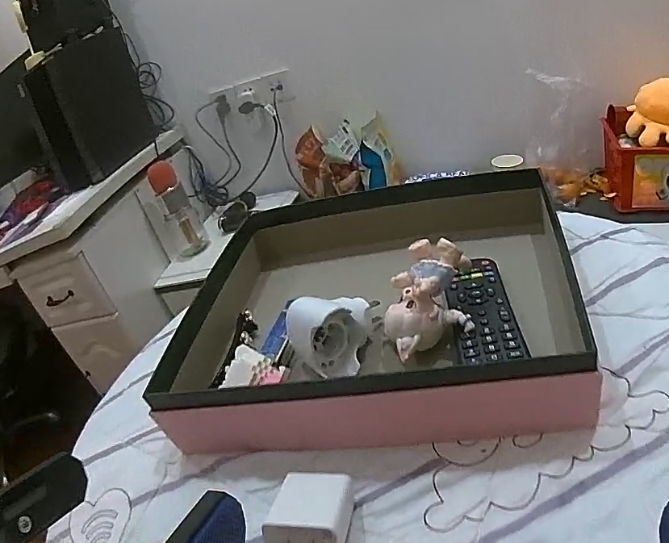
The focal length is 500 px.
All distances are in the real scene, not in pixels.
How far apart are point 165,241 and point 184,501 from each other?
3.603 feet

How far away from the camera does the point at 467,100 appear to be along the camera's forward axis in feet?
3.814

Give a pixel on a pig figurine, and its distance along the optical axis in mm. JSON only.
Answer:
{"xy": [419, 309], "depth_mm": 319}

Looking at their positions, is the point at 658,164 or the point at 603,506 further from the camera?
the point at 658,164

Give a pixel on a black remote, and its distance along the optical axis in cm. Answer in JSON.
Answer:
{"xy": [487, 321], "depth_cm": 31.7}

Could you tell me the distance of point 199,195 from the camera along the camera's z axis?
1.484m

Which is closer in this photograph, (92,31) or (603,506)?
(603,506)

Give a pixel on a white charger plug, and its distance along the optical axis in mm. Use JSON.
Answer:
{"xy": [310, 511], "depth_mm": 233}

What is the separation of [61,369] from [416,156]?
175.7cm

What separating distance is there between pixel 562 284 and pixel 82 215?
1.047m

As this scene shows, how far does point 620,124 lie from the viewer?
0.981 m

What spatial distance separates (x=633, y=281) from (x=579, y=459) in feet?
0.547

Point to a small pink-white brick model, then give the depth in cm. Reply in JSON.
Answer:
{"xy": [253, 369], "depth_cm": 32.6}

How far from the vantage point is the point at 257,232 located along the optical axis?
19.55 inches

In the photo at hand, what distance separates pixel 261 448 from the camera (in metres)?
0.311

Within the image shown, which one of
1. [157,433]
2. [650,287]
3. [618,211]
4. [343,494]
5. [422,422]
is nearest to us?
[343,494]

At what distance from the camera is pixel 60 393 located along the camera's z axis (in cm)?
185.9

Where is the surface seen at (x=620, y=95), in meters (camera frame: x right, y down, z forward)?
(0.659, -0.463, 1.023)

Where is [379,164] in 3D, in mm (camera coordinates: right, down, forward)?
(100, -256, 1178)

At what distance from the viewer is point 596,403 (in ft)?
0.776

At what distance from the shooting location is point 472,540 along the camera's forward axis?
0.217 metres
